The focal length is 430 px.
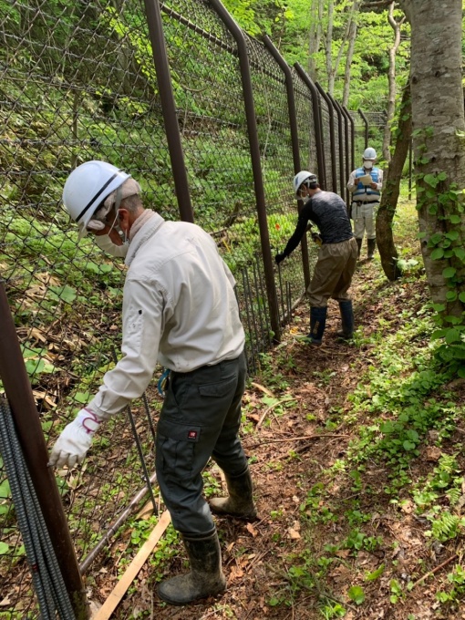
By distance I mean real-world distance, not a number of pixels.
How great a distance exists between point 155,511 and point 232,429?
0.87 m

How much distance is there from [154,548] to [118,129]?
2584 millimetres

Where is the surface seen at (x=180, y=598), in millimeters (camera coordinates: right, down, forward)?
(-278, 1531, 2295)

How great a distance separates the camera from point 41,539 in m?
1.85

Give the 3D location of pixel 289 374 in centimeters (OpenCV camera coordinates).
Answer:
(60, 68, 457)

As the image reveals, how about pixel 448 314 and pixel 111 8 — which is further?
pixel 448 314

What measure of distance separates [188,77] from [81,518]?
10.5ft

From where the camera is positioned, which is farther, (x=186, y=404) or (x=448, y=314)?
(x=448, y=314)

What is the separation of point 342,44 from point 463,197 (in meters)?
16.0

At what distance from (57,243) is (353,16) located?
1467 centimetres

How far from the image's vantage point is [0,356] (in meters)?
1.69

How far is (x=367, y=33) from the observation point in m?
18.0

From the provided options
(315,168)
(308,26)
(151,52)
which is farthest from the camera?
(308,26)

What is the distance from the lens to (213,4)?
3.55 metres

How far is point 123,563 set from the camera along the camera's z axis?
2537mm

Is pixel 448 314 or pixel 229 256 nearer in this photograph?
pixel 448 314

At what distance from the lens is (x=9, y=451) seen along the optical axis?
1.75 meters

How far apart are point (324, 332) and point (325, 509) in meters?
3.01

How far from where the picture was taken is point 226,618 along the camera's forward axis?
224 cm

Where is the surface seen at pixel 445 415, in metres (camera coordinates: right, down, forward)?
(1.50, 0.74, 3.04)

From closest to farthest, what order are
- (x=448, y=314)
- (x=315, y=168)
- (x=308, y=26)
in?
(x=448, y=314), (x=315, y=168), (x=308, y=26)

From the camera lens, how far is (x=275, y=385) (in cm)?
436

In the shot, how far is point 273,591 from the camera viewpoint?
232 centimetres
